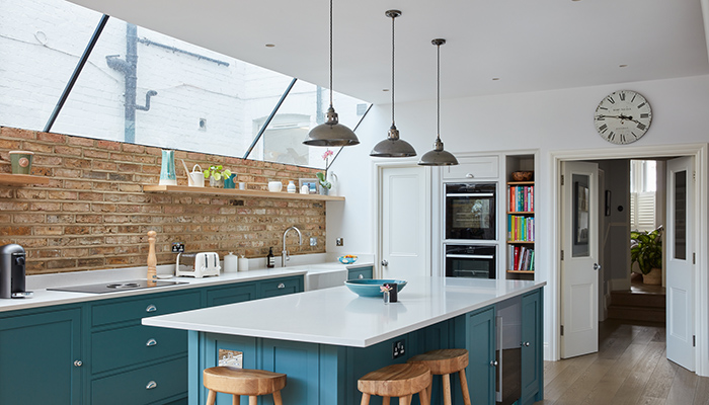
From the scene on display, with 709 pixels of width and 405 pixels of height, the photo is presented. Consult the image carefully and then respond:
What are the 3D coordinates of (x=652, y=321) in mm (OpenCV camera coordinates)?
(3876, 1546, 8094)

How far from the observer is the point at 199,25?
405cm

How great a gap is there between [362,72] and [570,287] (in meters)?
2.92

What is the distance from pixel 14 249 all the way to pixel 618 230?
25.6 ft

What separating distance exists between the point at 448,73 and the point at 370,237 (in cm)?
228

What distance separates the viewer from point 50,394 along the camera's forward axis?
351 centimetres

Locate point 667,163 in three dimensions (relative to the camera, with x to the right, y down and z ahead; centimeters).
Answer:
(296, -37, 589)

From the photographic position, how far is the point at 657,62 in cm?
492

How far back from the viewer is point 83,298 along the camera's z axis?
12.1ft

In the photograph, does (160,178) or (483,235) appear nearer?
(160,178)

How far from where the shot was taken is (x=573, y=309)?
6090mm

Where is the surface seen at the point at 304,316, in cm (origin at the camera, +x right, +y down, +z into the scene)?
(-24, 54, 294)

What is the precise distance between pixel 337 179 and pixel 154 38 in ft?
10.0

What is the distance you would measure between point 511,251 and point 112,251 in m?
3.78

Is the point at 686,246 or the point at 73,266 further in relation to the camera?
the point at 686,246

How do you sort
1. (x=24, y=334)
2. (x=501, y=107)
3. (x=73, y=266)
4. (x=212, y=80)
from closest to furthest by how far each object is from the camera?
(x=24, y=334) → (x=73, y=266) → (x=212, y=80) → (x=501, y=107)

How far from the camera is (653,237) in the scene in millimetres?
9438

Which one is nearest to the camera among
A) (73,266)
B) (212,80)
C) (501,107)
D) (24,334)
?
(24,334)

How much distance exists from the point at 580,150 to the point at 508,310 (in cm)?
241

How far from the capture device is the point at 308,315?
117 inches

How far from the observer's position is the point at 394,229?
6.84 meters

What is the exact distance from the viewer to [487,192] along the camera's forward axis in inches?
248

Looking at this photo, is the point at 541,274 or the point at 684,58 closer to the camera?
the point at 684,58
